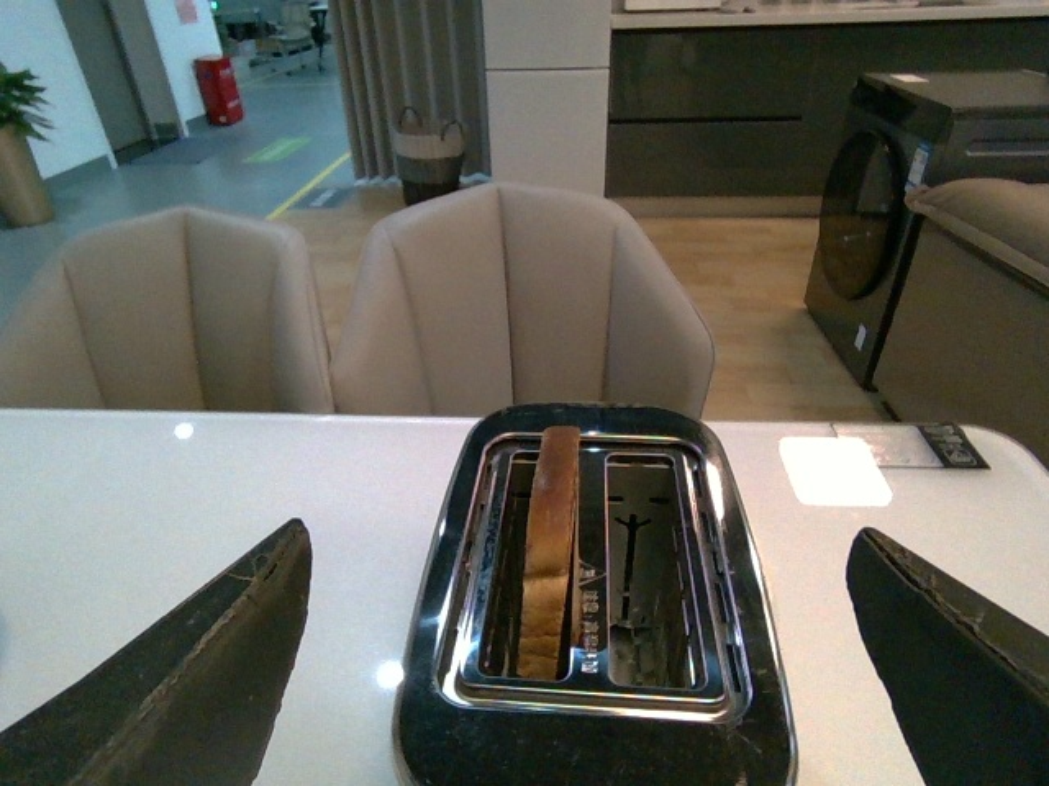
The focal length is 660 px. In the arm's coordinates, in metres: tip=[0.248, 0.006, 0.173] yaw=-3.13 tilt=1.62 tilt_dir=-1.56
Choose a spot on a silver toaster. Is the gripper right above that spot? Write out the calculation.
Silver toaster: pixel (594, 721)
Going straight down, the gripper lands: below the picture
Gap right in the picture ~ 0.014 m
Gap up in the picture ~ 0.079 m
Picture right, in the arm's axes = (cos(yaw), sin(yaw)) = (cos(-3.13), sin(-3.13)) = (-1.000, -0.012)
Picture up, in the arm's axes = (-sin(yaw), cos(yaw)) = (0.012, -1.000)
Move = gap right * picture right + gap up * picture up = 0.014 * (-1.000, -0.012) + 0.079 * (0.012, -1.000) = (-0.013, -0.079) m
Target = tip + move = (0.248, 0.006) + (-0.013, -0.079) = (0.235, -0.073) m
Distance to move = sqrt((-0.013)**2 + (-0.079)**2) = 0.080 m
Lined up (within 0.02 m)? 0.080 >= 0.02, so no
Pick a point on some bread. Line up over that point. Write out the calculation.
Bread: pixel (549, 549)
Going straight down, the gripper lands: below the picture
Gap right in the picture ~ 0.000 m
Gap up in the picture ~ 0.136 m
Picture right, in the arm's axes = (cos(yaw), sin(yaw)) = (cos(-3.13), sin(-3.13)) = (-1.000, -0.012)
Picture up, in the arm's axes = (-sin(yaw), cos(yaw)) = (0.012, -1.000)
Move = gap right * picture right + gap up * picture up = 0.000 * (-1.000, -0.012) + 0.136 * (0.012, -1.000) = (0.002, -0.136) m
Target = tip + move = (0.248, 0.006) + (0.002, -0.136) = (0.250, -0.130) m
Distance to move = sqrt(0.002**2 + (-0.136)**2) = 0.136 m
Lined up before the move (within 0.02 m)? 0.136 >= 0.02, so no
